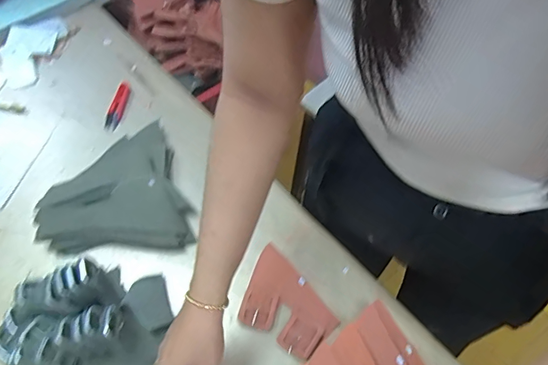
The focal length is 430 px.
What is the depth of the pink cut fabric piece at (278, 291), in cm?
55.8
